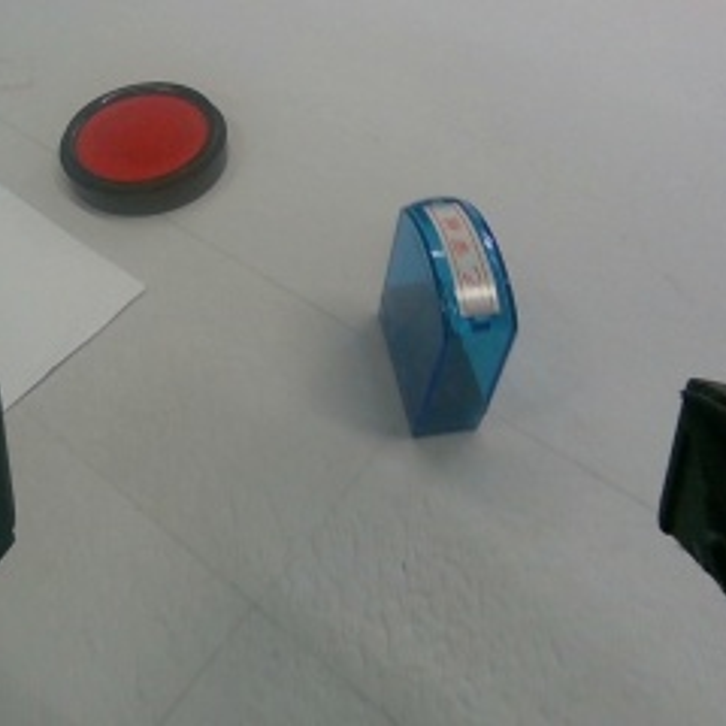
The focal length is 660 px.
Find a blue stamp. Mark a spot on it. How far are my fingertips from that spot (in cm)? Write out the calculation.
Where the fingertips would meet: at (326, 400), depth: about 11.2 cm
Blue stamp: at (452, 319), depth: about 16.5 cm
Ahead = object depth - fingertip depth = 16.5 - 11.2 = 5.3 cm
Right of the fingertips: about 3.6 cm
Down from the fingertips: about -1.7 cm
Straight-line distance = sqrt(ahead^2 + right^2 + down^2) = sqrt(5.3^2 + 3.6^2 + (-1.7)^2) = 6.6 cm
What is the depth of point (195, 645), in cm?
17.6
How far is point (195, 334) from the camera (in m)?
0.231
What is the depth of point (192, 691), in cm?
17.0
